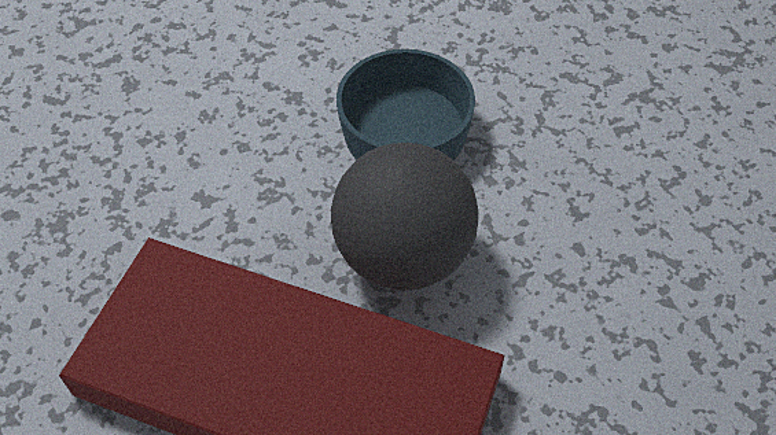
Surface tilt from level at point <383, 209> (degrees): 35
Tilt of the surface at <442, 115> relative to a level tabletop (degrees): 0
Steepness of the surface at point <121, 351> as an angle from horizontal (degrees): 0
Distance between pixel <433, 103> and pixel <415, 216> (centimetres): 12.9
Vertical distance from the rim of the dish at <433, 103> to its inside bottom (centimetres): 2.2
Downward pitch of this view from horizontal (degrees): 55
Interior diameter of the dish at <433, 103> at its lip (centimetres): 6.6
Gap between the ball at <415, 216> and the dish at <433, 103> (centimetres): 1.1
